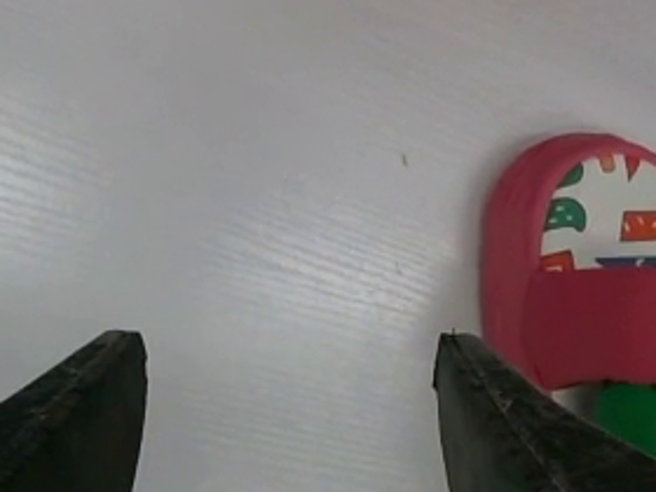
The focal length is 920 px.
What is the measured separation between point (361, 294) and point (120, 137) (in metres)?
0.109

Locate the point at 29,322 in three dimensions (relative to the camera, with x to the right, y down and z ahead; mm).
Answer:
(-102, 26, 312)

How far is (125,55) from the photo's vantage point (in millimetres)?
326

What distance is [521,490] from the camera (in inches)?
3.55

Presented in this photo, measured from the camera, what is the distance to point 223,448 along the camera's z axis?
0.335 m

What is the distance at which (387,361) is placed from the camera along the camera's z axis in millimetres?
360

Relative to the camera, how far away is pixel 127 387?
141mm

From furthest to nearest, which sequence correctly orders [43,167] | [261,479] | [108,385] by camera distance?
[261,479], [43,167], [108,385]

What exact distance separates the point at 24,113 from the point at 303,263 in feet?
0.372

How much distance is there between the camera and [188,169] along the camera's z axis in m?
0.333

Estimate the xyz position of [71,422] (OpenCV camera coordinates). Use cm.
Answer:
(-3.1, 2.1, 10.9)

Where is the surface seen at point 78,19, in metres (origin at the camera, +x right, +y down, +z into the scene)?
(-0.087, -0.079, 0.320)

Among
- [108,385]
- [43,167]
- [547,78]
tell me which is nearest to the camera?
[108,385]

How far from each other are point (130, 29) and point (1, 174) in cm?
6.9

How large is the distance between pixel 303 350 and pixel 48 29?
0.483 ft

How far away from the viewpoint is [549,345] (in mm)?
335

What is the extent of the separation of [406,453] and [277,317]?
7.6 cm

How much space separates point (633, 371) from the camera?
30.7cm

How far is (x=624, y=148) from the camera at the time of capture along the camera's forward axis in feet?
1.213

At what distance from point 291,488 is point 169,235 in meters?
0.105

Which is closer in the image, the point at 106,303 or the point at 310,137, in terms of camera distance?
the point at 106,303

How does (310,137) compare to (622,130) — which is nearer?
(310,137)

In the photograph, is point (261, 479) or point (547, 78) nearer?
point (261, 479)
